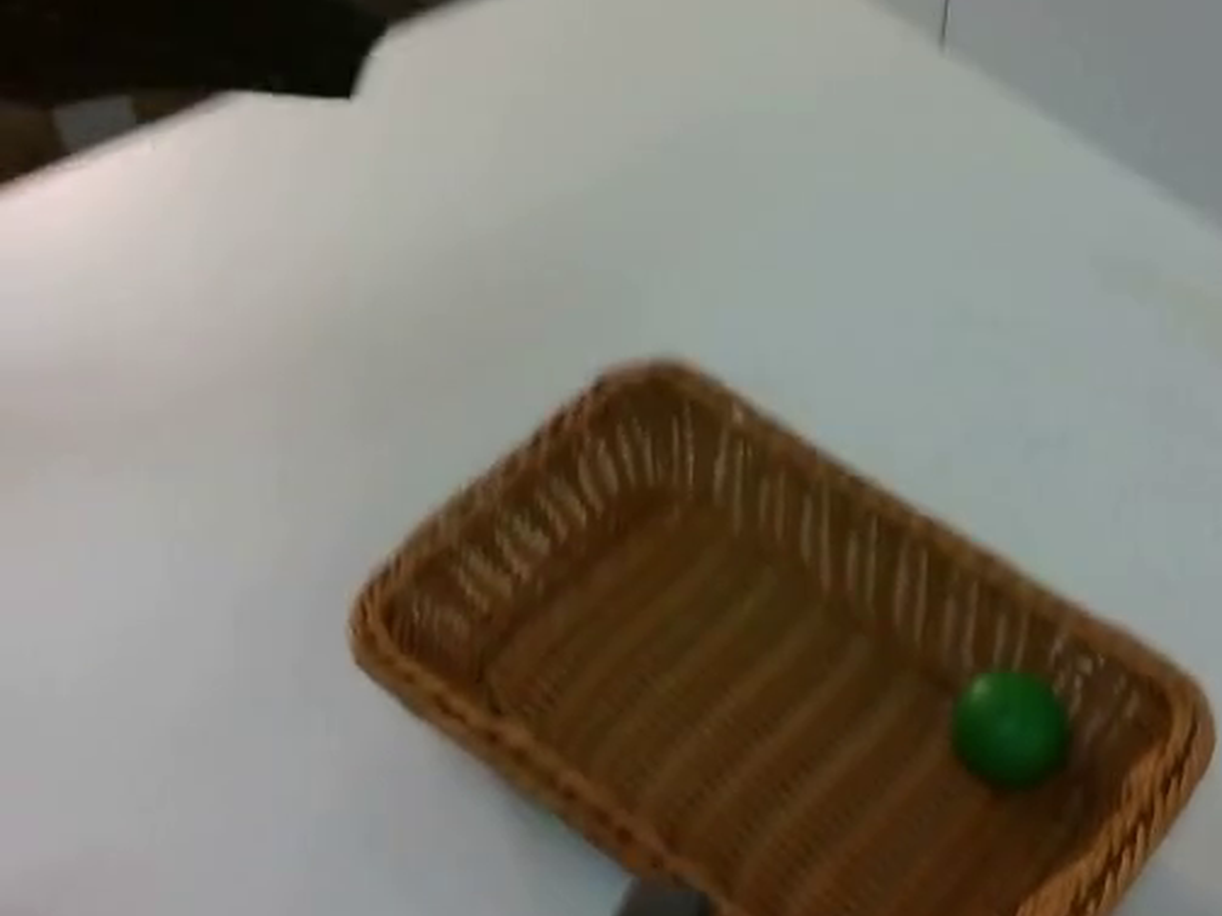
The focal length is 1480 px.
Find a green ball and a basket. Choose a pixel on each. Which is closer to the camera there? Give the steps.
Green ball: pixel (1011, 725), depth ≈ 55.3 cm
Basket: pixel (698, 637), depth ≈ 62.5 cm
Depths: 55.3 < 62.5
Closer: green ball
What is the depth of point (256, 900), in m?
0.558
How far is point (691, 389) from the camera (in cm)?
63.7
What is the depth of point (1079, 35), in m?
0.841
